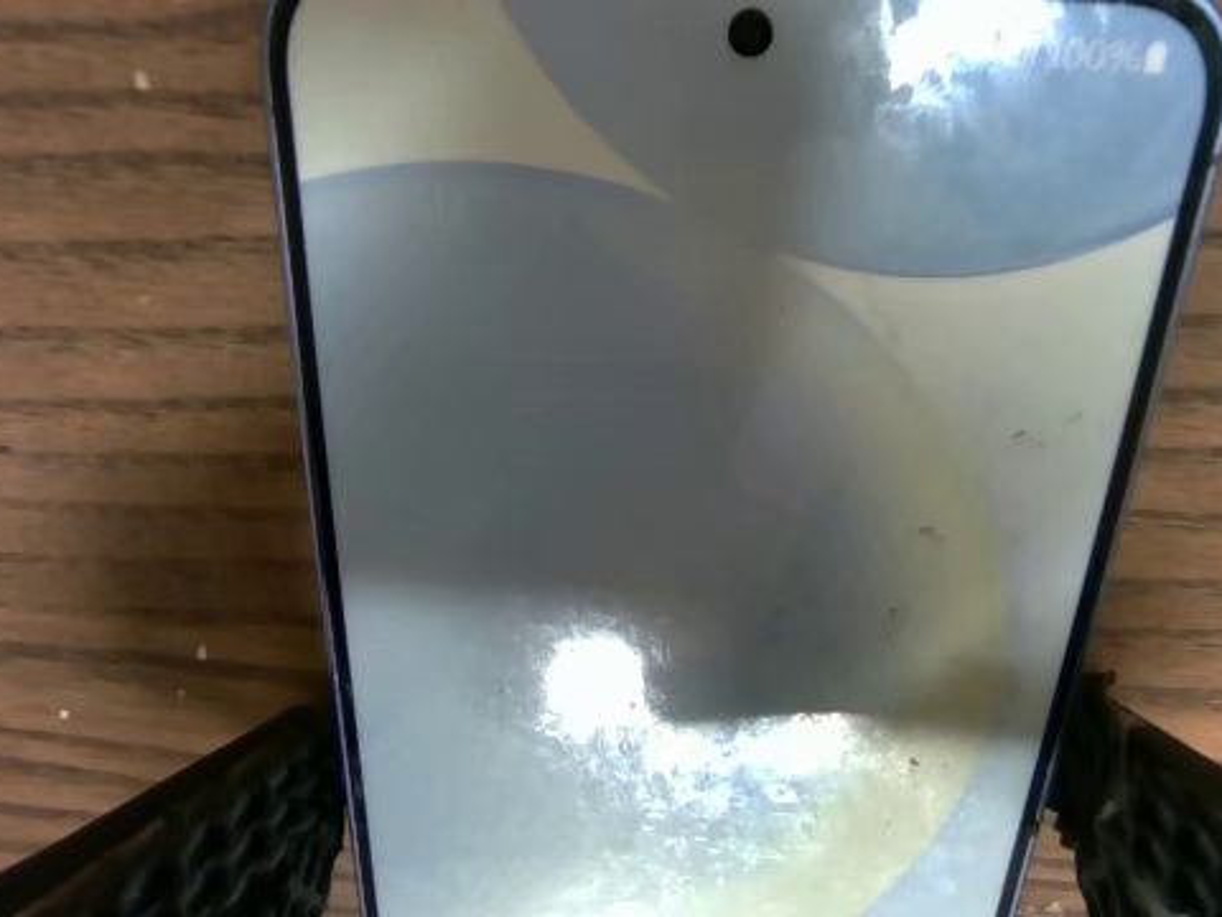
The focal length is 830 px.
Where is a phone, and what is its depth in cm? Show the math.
Location: (726, 459)
Edges: (311, 458), (1134, 458)
Size in pixels = 1134 - 311 = 823 px
True size: about 7.5 cm
Depth = focal length * true size / size in pixels = 830 * 7.5 / 823 = 7.6 cm
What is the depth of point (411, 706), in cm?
8.5
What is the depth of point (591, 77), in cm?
6.4
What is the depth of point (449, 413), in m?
0.074
